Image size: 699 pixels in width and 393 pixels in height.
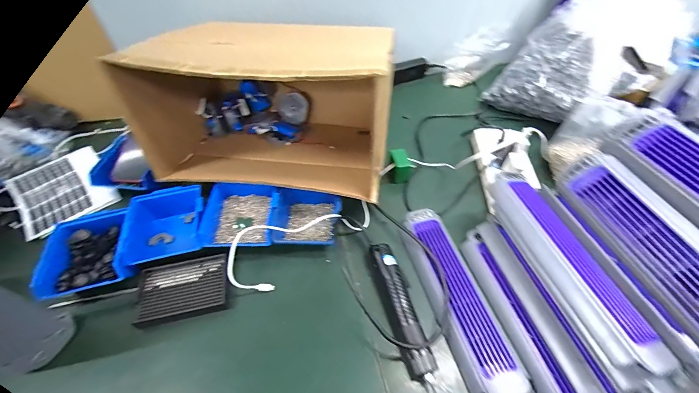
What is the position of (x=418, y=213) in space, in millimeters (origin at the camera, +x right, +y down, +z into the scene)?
(130, 32, 563)

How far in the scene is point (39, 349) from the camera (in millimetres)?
420

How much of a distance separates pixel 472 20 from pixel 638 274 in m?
0.778

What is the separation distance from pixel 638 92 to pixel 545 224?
1.947 ft

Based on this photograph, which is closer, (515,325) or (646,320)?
(646,320)

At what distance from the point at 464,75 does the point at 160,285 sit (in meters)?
0.938

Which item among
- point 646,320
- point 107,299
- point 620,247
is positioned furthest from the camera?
point 107,299

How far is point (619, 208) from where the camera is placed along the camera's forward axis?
0.406 metres

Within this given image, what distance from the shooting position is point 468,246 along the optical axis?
52.4cm

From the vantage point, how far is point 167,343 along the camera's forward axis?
1.490ft

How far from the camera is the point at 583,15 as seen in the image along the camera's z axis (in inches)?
32.61

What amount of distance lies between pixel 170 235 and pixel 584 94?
91.0 centimetres

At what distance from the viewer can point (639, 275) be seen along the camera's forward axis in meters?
0.374

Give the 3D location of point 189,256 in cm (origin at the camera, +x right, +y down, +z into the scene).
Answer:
(-27.2, 10.2, 51.3)

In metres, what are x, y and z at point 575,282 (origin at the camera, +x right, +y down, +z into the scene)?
(0.299, 0.114, 0.400)

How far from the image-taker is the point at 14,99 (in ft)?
2.145

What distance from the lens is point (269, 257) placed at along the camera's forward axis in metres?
0.537

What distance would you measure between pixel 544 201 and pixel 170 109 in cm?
89.7

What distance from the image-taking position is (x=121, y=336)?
46.0cm

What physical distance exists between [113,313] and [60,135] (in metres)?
0.453

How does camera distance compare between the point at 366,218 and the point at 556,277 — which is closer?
the point at 556,277

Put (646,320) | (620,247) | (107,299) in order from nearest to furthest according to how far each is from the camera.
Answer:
1. (646,320)
2. (620,247)
3. (107,299)

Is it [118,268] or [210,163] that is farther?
[210,163]
